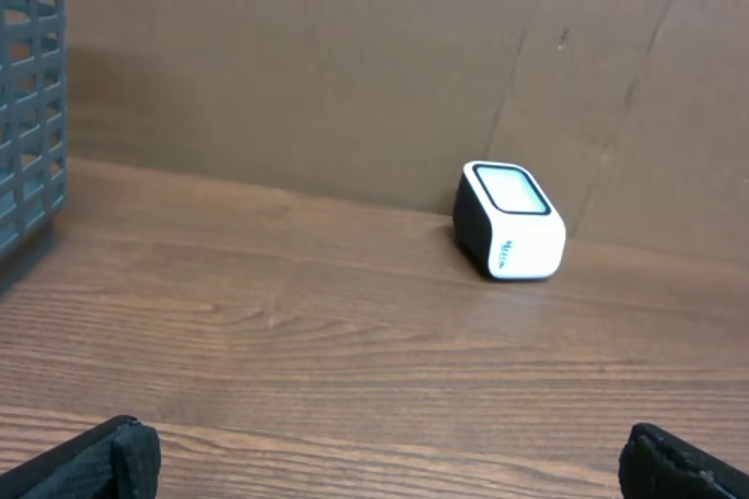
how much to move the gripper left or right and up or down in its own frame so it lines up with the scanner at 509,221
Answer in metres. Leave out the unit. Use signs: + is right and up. +0.122, -0.096
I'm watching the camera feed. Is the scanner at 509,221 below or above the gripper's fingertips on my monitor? above
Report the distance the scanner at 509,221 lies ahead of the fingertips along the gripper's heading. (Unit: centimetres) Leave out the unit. 38.4
